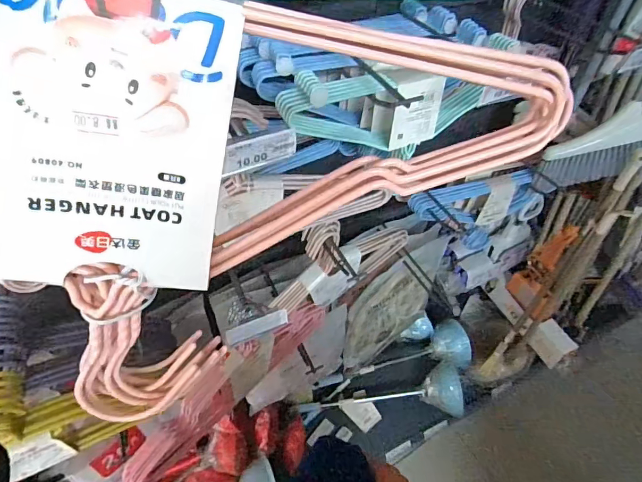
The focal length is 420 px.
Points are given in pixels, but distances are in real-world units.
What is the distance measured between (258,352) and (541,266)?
918mm

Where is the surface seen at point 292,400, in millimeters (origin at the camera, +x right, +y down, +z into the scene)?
(-85, 486, 1326)

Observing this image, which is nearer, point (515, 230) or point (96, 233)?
point (96, 233)

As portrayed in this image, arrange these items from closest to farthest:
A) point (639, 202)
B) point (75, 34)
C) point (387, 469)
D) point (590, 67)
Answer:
point (75, 34) → point (387, 469) → point (590, 67) → point (639, 202)

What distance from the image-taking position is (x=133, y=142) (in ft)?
0.599

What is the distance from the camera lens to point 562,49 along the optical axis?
970 millimetres

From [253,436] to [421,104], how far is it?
0.973 m

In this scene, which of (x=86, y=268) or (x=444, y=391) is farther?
(x=444, y=391)

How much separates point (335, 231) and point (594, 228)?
0.638 meters

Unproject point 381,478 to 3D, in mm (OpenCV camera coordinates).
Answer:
(65, 250, 461)

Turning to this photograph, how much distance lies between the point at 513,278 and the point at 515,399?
0.429 metres

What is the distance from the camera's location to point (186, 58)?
169mm

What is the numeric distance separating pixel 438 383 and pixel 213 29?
52.47 inches

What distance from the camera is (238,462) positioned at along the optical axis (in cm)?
114.0

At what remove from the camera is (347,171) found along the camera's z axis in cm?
22.5

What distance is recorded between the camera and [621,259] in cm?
117.4

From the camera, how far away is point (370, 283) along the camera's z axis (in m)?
1.066

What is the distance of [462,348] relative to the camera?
1387 mm

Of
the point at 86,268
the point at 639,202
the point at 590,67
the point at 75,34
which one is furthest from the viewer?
the point at 639,202

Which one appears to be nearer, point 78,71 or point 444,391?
point 78,71

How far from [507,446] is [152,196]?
1495 millimetres

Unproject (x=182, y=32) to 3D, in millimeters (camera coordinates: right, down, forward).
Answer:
(-54, -82, 165)

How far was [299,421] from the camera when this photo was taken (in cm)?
133.1
